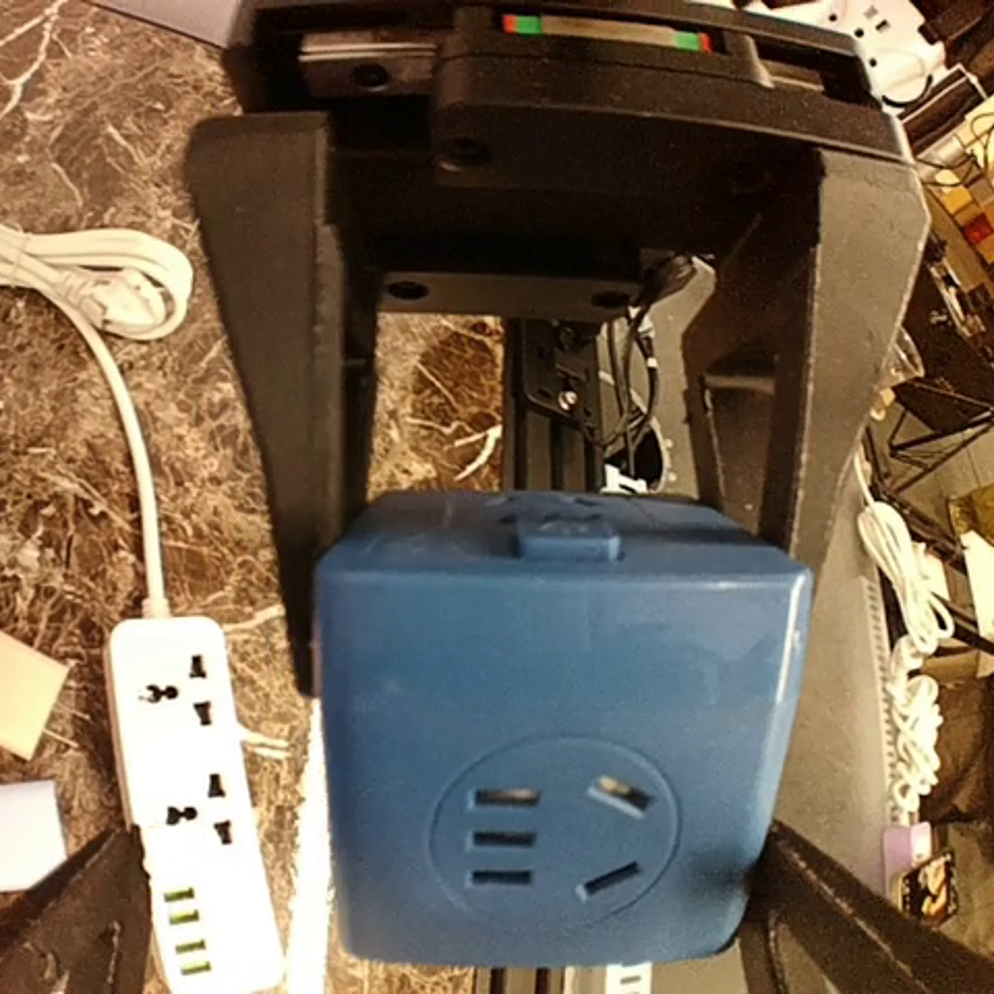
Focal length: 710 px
I need to know whether the small white socket strip at <168, 667> is less than 20 inches from the hand's fingertips.
yes
